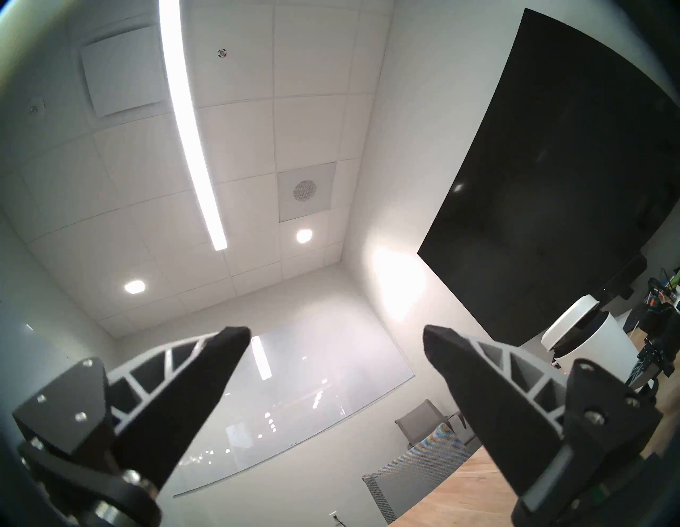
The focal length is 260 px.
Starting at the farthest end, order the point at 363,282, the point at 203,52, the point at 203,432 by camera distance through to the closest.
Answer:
the point at 363,282, the point at 203,432, the point at 203,52

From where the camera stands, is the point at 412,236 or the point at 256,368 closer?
the point at 412,236

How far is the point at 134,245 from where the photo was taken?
78.63 inches

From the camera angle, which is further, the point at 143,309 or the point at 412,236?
the point at 143,309

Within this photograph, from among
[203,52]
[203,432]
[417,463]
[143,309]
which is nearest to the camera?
[417,463]

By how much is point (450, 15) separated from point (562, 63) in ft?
2.834

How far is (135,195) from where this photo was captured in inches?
67.70

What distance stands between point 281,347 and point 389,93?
2737 mm

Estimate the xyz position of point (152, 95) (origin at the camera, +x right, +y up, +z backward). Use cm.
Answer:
(-112.6, 100.7, -132.3)

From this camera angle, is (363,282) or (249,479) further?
(363,282)

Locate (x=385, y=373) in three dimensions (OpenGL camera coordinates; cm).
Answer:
(53.0, -127.1, -286.7)

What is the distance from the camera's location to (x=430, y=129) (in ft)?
5.687

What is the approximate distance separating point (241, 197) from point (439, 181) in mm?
1633

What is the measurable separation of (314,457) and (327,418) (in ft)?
1.279

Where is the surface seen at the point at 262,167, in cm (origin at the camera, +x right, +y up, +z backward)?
(-63.6, 78.8, -211.5)

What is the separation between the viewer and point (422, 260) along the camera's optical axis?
202.4 cm

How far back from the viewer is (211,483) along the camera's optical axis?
1980 millimetres

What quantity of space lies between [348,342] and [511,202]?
234.5 cm

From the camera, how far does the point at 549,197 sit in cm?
106.5

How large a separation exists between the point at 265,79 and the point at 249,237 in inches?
57.66

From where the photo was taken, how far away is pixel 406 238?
7.631ft

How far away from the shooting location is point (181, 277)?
99.49 inches

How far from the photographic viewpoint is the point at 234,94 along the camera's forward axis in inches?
62.69
